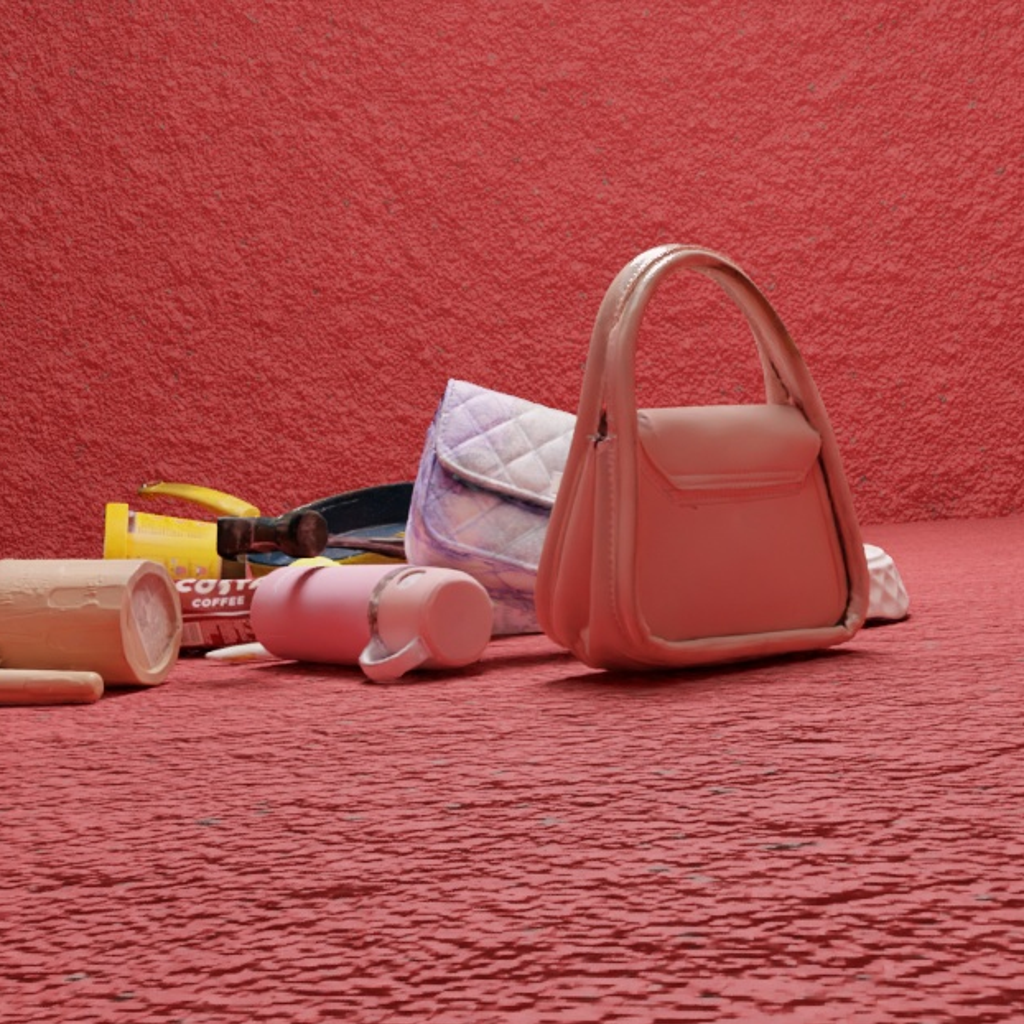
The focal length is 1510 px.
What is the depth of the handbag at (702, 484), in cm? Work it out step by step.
Edge pixels: (699, 245), (699, 666)
Real size across the view ≈ 23.5 cm
Size in pixels = 666 − 245 = 421 px
Depth = focal length × real size ÷ size in pixels = 1510 × 23.5 ÷ 421 = 84.3 cm
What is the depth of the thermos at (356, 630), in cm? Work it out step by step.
Edge pixels: (251, 625), (493, 619)
Real size across the view ≈ 15.2 cm
Size in pixels = √((493 − 251)² + (625 − 619)²) = 242 px
Depth = focal length × real size ÷ size in pixels = 1510 × 15.2 ÷ 242 = 94.8 cm
